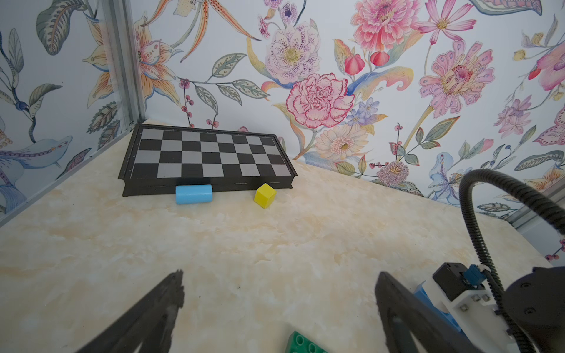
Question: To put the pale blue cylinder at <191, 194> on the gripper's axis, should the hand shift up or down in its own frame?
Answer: down

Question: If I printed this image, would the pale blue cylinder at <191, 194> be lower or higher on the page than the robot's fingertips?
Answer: higher

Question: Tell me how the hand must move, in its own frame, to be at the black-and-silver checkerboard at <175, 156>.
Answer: left 7.6in, then down 2.1in, then forward 11.0in

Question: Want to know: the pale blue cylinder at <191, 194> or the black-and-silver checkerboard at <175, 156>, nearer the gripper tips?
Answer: the pale blue cylinder

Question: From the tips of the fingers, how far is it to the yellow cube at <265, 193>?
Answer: roughly 11.1in

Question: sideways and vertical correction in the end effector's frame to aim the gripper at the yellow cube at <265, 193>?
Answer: left 1.0in, then down 4.5in

